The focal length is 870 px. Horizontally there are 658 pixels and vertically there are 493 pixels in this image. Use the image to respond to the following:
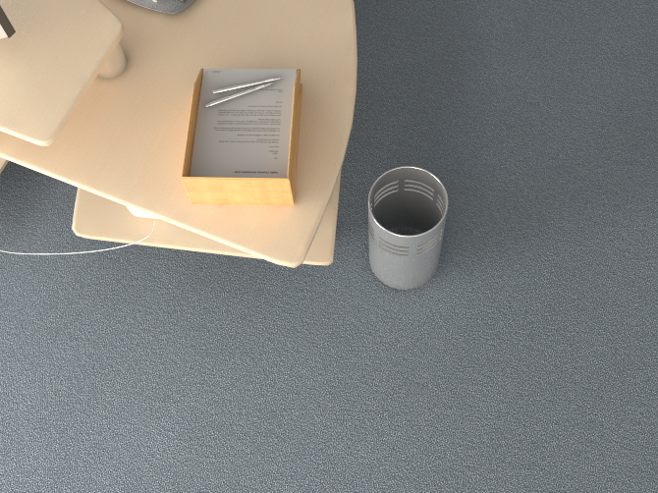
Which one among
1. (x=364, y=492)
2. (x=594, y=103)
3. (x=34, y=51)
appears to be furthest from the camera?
(x=594, y=103)

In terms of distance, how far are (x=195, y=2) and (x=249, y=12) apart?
0.14 metres

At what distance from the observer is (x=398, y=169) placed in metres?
2.32

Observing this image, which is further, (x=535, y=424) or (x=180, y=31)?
(x=535, y=424)

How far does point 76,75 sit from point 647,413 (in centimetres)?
171

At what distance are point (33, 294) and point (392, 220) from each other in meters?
1.10

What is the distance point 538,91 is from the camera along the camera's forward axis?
2.82m

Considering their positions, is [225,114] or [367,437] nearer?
[225,114]

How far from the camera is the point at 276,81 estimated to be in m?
1.92

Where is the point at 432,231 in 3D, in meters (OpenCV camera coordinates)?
(0.27, -0.04, 2.24)

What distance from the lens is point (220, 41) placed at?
2.06 m

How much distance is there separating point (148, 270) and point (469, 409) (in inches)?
40.5

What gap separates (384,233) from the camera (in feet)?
7.42

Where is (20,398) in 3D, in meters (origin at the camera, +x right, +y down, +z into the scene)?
(-0.88, 0.43, 2.49)

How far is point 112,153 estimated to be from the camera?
6.40 ft

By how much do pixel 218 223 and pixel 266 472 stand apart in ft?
2.73

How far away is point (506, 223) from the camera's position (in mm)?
2636

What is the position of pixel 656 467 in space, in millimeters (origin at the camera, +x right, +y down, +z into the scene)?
(863, 584, 2324)

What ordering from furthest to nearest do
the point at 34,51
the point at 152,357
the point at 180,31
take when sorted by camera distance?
the point at 152,357 > the point at 180,31 > the point at 34,51

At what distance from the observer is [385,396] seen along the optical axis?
244cm

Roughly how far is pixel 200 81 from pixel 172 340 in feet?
2.96

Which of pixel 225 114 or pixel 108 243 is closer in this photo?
pixel 225 114

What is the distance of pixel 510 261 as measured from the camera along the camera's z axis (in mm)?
2584
